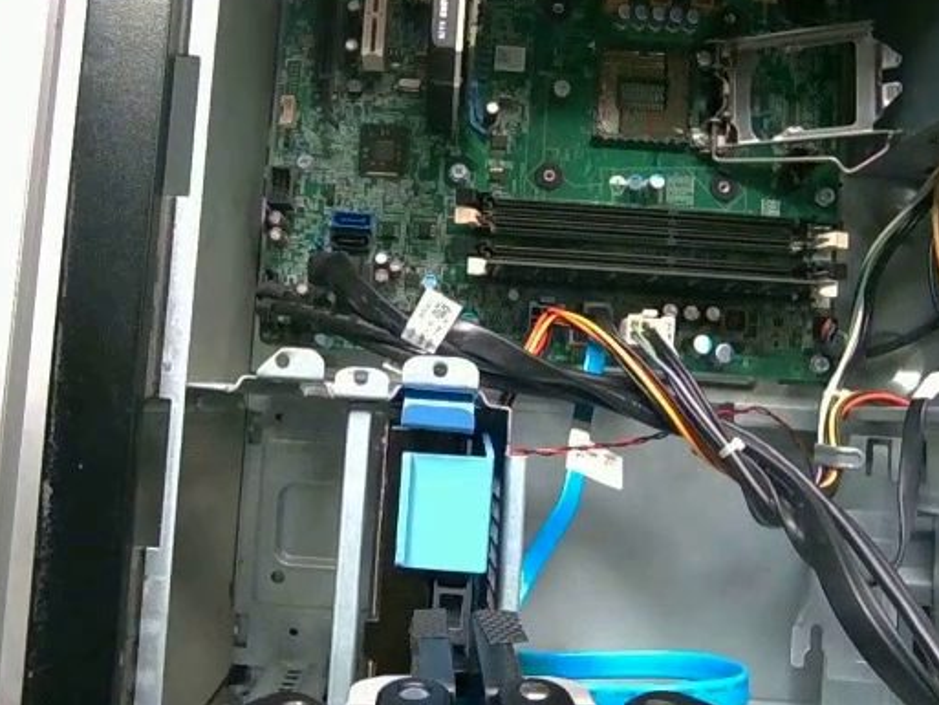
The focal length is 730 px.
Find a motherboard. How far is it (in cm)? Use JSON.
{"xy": [579, 112], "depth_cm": 31.2}
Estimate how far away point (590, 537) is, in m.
0.318
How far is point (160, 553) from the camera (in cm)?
15.5
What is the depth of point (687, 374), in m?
0.257
